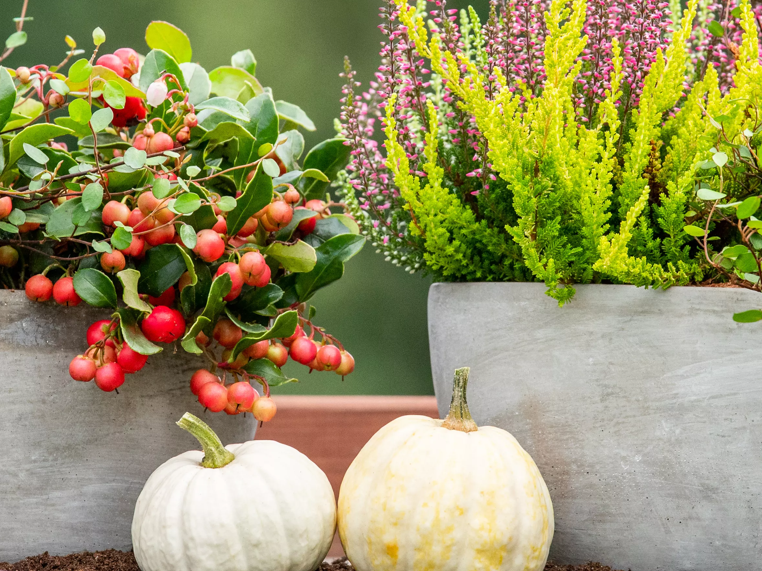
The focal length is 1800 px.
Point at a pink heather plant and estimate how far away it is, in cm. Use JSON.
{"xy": [610, 31], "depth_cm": 82.3}
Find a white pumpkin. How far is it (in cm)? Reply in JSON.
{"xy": [446, 508], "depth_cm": 72.2}
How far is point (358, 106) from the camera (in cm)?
85.1
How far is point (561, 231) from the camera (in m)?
0.769
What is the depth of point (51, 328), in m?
0.766
